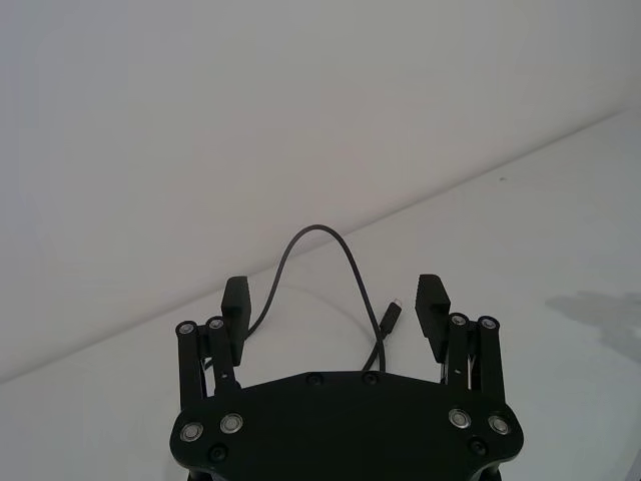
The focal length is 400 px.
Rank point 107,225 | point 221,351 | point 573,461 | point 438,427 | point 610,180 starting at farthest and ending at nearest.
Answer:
point 610,180 → point 107,225 → point 573,461 → point 221,351 → point 438,427

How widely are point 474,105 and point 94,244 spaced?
1.816 ft

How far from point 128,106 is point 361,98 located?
0.877 ft

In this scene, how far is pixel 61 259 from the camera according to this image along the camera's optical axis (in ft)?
1.20

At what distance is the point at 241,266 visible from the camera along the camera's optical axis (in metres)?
0.47

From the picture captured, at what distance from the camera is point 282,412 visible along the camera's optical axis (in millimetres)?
107

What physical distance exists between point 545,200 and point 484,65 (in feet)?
0.73

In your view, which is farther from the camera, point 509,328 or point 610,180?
point 610,180

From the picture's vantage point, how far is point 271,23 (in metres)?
0.40

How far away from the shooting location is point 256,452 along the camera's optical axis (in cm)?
9.7

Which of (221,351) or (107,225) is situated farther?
(107,225)

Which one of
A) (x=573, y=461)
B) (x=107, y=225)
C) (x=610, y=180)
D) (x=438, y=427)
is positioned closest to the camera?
(x=438, y=427)

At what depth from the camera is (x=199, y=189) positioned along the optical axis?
41.5 cm

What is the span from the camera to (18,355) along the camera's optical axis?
380mm

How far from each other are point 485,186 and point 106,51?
1.826ft

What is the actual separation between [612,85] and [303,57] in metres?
0.71

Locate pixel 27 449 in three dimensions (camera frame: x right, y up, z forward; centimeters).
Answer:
(-24.8, -17.6, 33.2)

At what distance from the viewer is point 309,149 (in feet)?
1.55

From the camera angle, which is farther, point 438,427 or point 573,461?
point 573,461

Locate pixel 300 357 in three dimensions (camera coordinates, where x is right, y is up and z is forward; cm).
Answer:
(-1.8, -11.2, 38.4)

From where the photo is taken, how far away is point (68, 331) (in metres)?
0.40

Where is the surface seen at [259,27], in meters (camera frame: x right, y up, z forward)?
(-0.060, 0.215, 0.393)

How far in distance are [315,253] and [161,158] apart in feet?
0.76
